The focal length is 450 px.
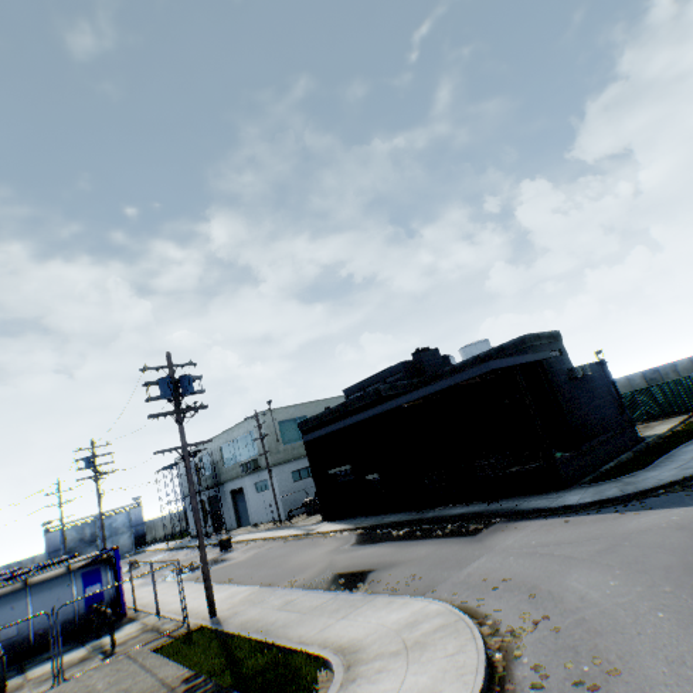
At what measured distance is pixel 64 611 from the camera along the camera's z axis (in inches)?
814

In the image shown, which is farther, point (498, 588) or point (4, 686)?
point (4, 686)

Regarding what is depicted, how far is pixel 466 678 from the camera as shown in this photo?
7901 mm

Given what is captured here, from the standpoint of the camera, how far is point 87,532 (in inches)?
2453

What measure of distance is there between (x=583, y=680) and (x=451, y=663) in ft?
7.29

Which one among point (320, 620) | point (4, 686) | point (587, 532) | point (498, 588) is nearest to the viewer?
point (498, 588)

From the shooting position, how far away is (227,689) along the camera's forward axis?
9.11 meters

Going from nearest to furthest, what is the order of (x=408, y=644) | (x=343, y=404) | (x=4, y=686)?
(x=408, y=644) → (x=4, y=686) → (x=343, y=404)

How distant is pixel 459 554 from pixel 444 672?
7.82 m

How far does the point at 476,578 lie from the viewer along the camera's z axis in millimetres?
12958

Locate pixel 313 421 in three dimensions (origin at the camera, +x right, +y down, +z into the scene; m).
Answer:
(-2.34, 5.37, 33.02)

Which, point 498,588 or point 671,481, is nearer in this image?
point 498,588

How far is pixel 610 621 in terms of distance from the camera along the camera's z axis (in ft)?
28.3

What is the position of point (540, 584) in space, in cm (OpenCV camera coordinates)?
(462, 565, 1123)

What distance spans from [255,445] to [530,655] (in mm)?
39183

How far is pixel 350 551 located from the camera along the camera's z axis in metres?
21.5

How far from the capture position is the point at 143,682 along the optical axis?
35.8 feet

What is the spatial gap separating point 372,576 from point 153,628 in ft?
28.2

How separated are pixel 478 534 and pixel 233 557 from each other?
19.8 meters

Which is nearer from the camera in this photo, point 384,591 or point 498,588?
point 498,588

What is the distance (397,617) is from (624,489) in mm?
10184

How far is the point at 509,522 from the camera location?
706 inches

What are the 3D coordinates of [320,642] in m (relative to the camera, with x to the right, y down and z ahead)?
(-0.61, 7.04, 11.38)
